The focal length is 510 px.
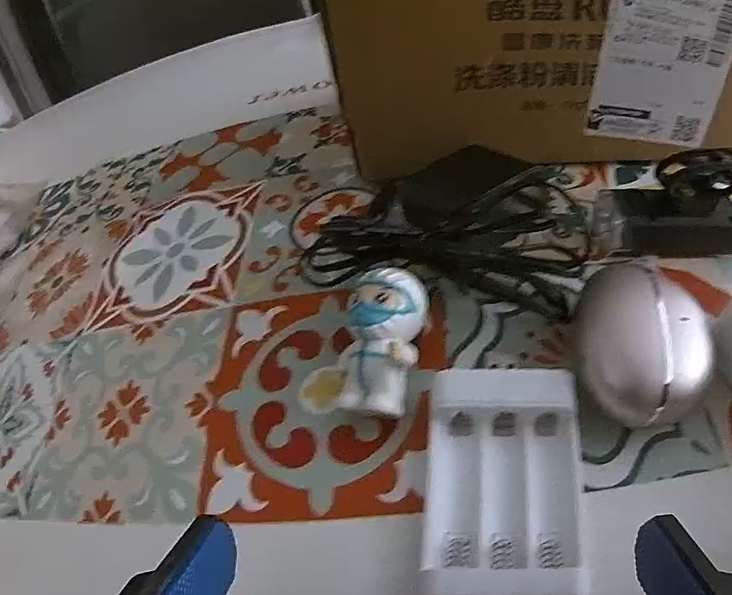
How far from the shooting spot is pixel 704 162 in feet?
0.57

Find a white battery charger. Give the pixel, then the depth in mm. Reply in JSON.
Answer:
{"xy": [502, 487], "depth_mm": 142}

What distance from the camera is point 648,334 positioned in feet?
0.47

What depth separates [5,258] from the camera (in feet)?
1.09

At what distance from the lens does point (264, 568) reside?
14.5 centimetres

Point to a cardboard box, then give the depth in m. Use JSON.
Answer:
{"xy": [482, 49], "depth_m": 0.206}

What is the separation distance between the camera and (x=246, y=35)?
0.57 metres

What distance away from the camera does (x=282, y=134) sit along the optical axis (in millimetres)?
337

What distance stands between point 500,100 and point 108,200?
0.28m

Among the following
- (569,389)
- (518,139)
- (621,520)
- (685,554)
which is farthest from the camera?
(518,139)

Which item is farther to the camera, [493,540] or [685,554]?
[493,540]

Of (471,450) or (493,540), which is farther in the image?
(471,450)

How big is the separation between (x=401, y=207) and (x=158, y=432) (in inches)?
5.95

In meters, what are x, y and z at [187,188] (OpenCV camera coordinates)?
(-0.116, -0.073, 0.312)

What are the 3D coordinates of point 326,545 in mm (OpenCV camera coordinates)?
(-14, 77, 147)

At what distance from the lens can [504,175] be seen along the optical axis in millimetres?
209

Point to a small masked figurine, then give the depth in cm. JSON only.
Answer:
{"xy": [379, 347], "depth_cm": 16.6}

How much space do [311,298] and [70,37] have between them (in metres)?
1.81

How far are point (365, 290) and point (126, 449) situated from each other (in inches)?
4.67

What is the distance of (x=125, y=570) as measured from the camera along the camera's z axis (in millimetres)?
152
